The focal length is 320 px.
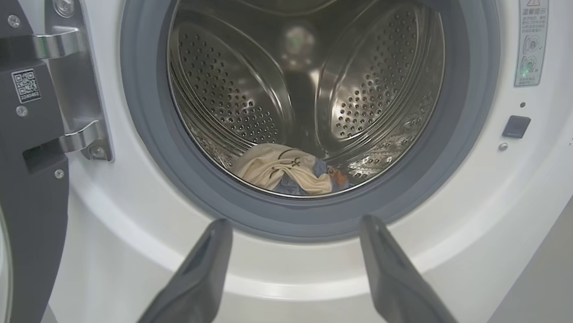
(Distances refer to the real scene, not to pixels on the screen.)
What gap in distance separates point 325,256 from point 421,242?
10.7 centimetres

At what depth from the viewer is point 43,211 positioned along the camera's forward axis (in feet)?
0.822

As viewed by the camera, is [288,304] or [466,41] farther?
[288,304]

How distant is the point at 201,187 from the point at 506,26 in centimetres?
30.1

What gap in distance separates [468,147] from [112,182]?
1.158ft

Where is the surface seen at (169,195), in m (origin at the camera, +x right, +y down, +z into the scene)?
(-0.118, 0.034, 0.333)

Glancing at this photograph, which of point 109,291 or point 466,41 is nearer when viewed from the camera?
point 466,41

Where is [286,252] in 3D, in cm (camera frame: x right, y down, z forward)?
(0.0, 10.0, 35.8)

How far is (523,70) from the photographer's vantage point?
25.6 centimetres

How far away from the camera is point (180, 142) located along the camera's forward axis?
0.320 meters

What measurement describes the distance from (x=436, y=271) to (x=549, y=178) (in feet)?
0.490

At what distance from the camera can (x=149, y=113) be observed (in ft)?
0.960

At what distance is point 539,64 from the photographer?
0.824 ft

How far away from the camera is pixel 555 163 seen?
290mm

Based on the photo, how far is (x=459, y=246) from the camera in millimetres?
339

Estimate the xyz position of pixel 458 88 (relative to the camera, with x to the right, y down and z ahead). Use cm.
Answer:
(16.2, -6.9, 29.7)

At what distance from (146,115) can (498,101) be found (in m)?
0.314

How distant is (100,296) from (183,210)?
0.155 meters

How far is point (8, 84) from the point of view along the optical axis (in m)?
0.218

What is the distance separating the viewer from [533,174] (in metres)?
0.300
